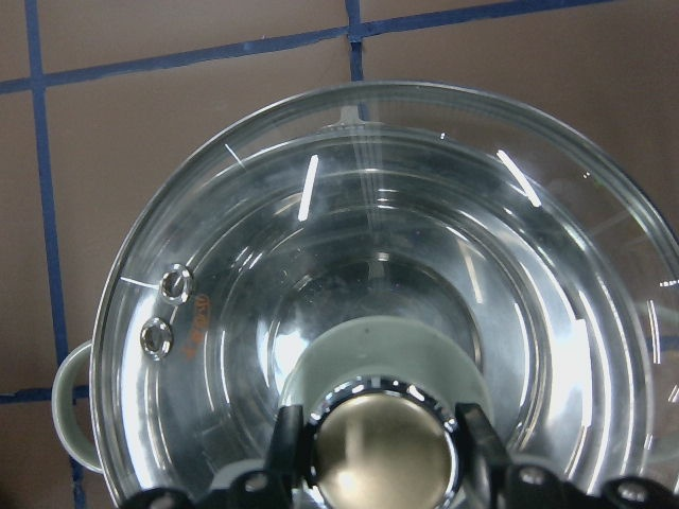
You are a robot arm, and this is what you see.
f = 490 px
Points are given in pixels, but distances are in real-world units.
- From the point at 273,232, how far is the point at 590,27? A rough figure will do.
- Approximately 262 mm.
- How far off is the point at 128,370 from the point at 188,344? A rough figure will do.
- Estimated: 30 mm.
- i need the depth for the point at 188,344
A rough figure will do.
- Roughly 241 mm from the viewpoint.
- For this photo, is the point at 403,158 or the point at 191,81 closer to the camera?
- The point at 403,158 is the nearer one.
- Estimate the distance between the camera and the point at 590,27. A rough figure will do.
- Somewhere near 334 mm.
